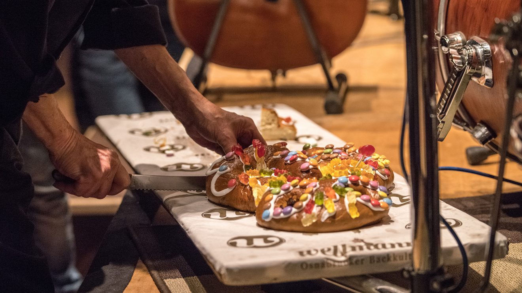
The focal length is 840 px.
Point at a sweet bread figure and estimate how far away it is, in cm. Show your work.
Pixel: (303, 186)
Endpoints: (207, 181), (390, 189)
Span in pixels = sqrt((390 - 207)**2 + (189 - 181)**2) = 183 px
True span ~ 27.0 cm
Depth = focal length * true span / span in pixels = 840 * 27.0 / 183 = 123.9 cm
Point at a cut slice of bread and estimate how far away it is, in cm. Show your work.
Pixel: (276, 126)
Endpoints: (261, 116), (295, 138)
Span in pixels = sqrt((295 - 261)**2 + (138 - 116)**2) = 40 px
True span ~ 8.2 cm
Depth = focal length * true span / span in pixels = 840 * 8.2 / 40 = 172.2 cm
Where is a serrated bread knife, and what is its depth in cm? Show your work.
Pixel: (154, 182)
Endpoints: (53, 177), (205, 185)
Span in pixels = sqrt((205 - 53)**2 + (185 - 177)**2) = 152 px
True span ~ 24.2 cm
Depth = focal length * true span / span in pixels = 840 * 24.2 / 152 = 133.7 cm
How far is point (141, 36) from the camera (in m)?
1.478
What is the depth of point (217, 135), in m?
1.462
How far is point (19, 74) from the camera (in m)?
1.172
